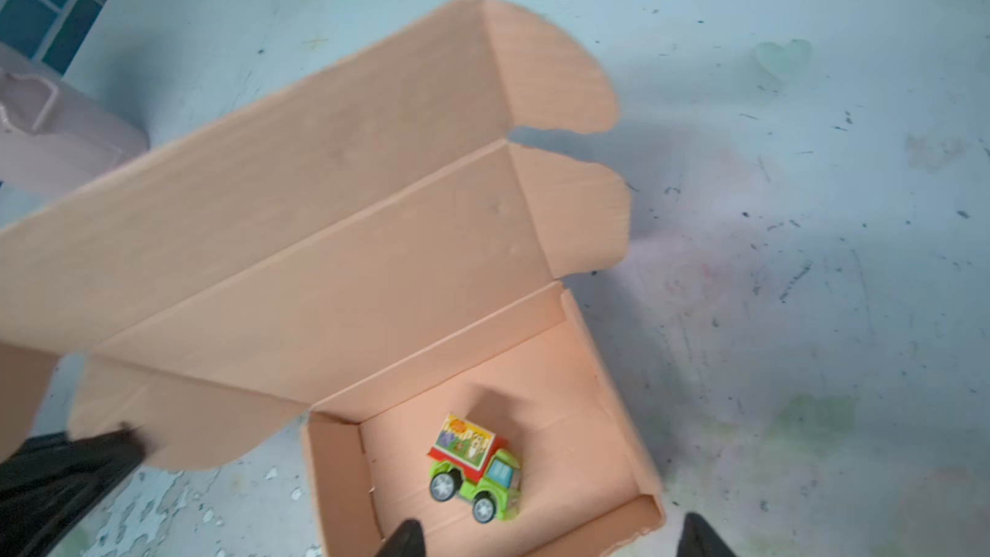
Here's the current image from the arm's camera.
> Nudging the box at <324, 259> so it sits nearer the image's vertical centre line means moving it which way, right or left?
Right.
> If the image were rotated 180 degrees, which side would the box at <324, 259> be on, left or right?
Right.
